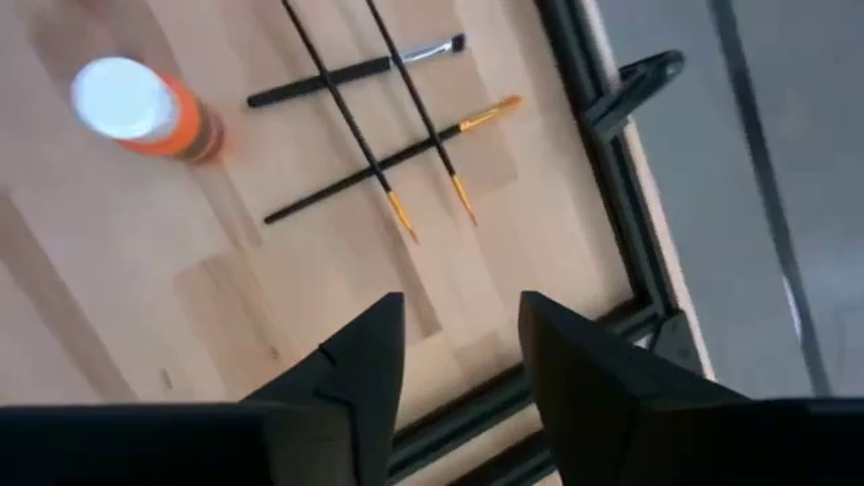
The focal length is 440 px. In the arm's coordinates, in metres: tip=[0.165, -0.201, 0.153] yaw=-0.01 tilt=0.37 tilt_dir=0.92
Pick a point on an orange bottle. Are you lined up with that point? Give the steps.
Orange bottle: at (135, 110)
Spot straight below the gripper: (385, 251)
Gap right in the image: about -0.098 m
Gap up in the image: about 0.059 m
Image right, in the arm's axes = (cos(yaw), sin(yaw)) = (cos(-0.01), sin(-0.01)) = (1.000, -0.010)
Image up, in the arm's axes = (-sin(yaw), cos(yaw)) = (0.010, 1.000)
Move = gap right * image right + gap up * image up = -0.098 * (1.000, -0.010) + 0.059 * (0.010, 1.000) = (-0.097, 0.060) m
Goal = tip + move = (0.165, -0.201) + (-0.097, 0.060) = (0.068, -0.141) m
Length of the move = sqrt((-0.097)^2 + 0.060^2) = 0.114 m
Lined up (within 0.02 m)? 0.114 >= 0.02, so no
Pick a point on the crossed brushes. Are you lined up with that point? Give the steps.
Crossed brushes: at (353, 123)
Spot straight below the gripper: (385, 251)
Gap right in the image: about -0.020 m
Gap up in the image: about 0.076 m
Image right, in the arm's axes = (cos(yaw), sin(yaw)) = (cos(-0.01), sin(-0.01)) = (1.000, -0.010)
Image up, in the arm's axes = (-sin(yaw), cos(yaw)) = (0.010, 1.000)
Move = gap right * image right + gap up * image up = -0.020 * (1.000, -0.010) + 0.076 * (0.010, 1.000) = (-0.019, 0.076) m
Goal = tip + move = (0.165, -0.201) + (-0.019, 0.076) = (0.146, -0.125) m
Length of the move = sqrt((-0.019)^2 + 0.076^2) = 0.078 m
Lined up (within 0.02 m)? 0.078 >= 0.02, so no
